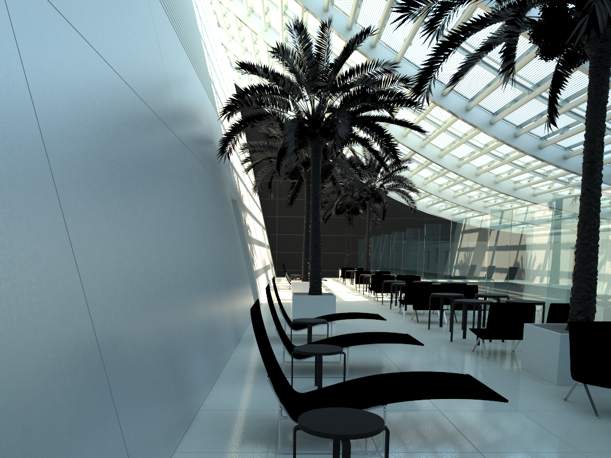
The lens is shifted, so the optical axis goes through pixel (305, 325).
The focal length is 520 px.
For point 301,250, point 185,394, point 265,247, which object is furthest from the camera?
point 301,250

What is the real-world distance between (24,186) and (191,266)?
3885 millimetres

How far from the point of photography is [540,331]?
6860 mm

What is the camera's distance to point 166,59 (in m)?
7.90

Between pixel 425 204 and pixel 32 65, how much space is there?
35.2m

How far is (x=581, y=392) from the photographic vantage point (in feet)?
20.1

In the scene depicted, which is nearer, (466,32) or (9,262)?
(9,262)

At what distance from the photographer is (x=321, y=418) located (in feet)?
11.0

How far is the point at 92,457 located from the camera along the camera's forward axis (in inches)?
106

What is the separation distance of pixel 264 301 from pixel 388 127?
1134 centimetres

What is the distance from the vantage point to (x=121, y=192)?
4.17m

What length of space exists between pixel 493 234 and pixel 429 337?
133 inches

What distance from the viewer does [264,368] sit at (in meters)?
7.16

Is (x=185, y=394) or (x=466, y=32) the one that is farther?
(x=466, y=32)

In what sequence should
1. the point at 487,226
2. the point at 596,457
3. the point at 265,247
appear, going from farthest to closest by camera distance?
1. the point at 265,247
2. the point at 487,226
3. the point at 596,457

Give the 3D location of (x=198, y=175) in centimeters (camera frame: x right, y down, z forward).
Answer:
(-180, -255, 880)

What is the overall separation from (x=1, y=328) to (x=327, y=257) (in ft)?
115

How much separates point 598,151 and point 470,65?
2.78m

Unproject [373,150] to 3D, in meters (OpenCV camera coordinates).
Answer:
(1.70, -4.39, 13.04)

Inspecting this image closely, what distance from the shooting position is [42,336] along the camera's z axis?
2434 mm

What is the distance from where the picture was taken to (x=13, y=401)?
6.89 ft

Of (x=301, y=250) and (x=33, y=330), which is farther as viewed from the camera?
(x=301, y=250)

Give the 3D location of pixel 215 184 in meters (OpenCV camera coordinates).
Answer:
(-1.90, -2.99, 11.01)
